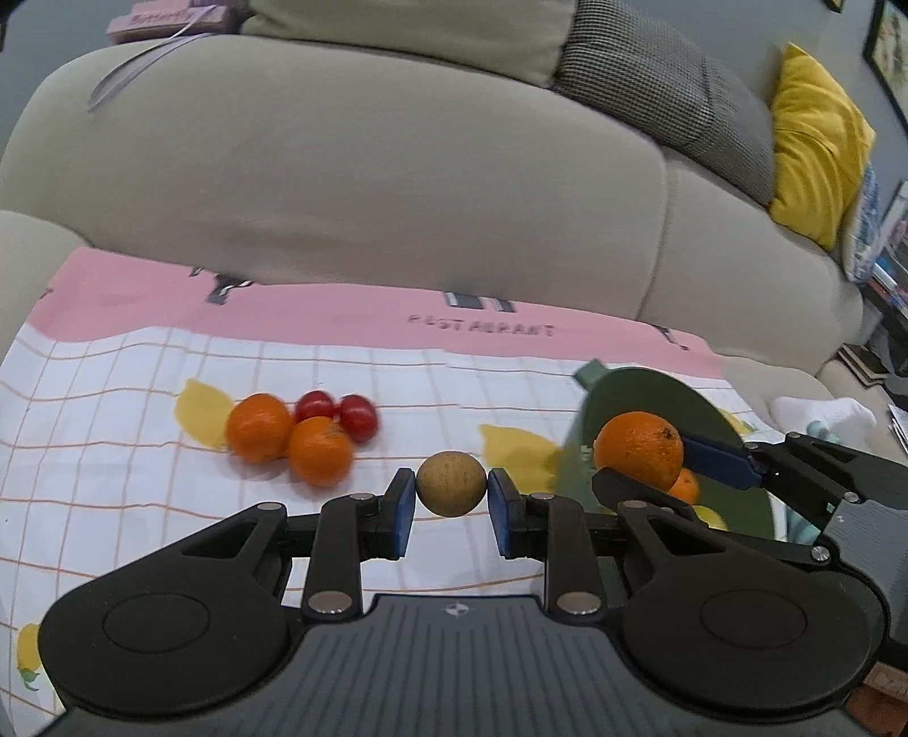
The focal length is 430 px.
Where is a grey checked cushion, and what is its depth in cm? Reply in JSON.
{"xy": [670, 97], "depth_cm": 46.7}
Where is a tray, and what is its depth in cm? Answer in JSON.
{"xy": [653, 392], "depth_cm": 32.8}
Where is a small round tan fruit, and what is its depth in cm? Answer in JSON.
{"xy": [452, 483], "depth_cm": 14.4}
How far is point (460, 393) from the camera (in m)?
0.364
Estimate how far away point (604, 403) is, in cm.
30.9
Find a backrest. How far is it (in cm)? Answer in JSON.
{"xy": [369, 187], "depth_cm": 42.4}
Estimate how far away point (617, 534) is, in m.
0.091
